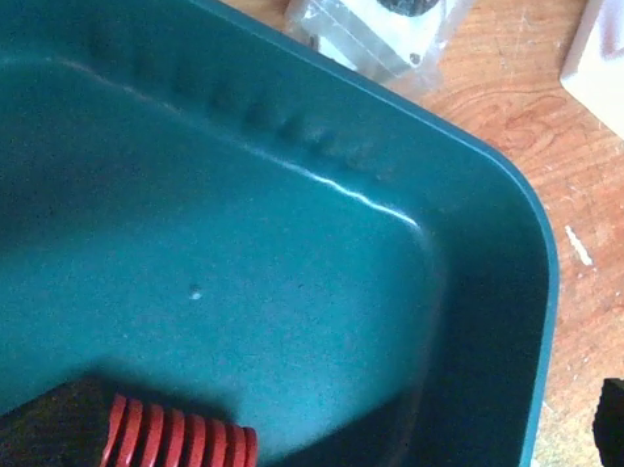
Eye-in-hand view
Prompt: Could you work out the distance between the point at [604, 165] and the teal tub at [494, 232]?
Options: 3.7 inches | 1.5 inches | 5.9 inches | 2.3 inches
Response: 5.9 inches

Prompt: If I'm looking through this camera, how far away is the teal tub at [494, 232]?
Options: 4.9 inches | 8.1 inches
Response: 8.1 inches

Prompt: The point at [498, 173] — depth?
Options: 3.9 inches | 14.3 inches | 7.5 inches | 27.4 inches
Response: 7.5 inches

Prompt: How far apart are the point at [403, 16] and the point at [394, 366] in real space, point to point?
Options: 2.9 inches | 6.1 inches
Response: 6.1 inches

Prompt: What is the distance between the camera and the point at [604, 165]?
Options: 25.6 inches | 5.6 inches | 54.9 inches | 12.0 inches
Response: 12.0 inches

Prompt: Tell me by how much the point at [582, 213] is farther from the camera than the point at [403, 16].
Options: 0.3 inches | 0.7 inches | 1.4 inches | 2.9 inches
Response: 2.9 inches

Prompt: How far away does the point at [306, 218] sit from the point where this was shot?
Options: 17.3 inches | 8.9 inches | 4.6 inches | 2.4 inches
Response: 8.9 inches

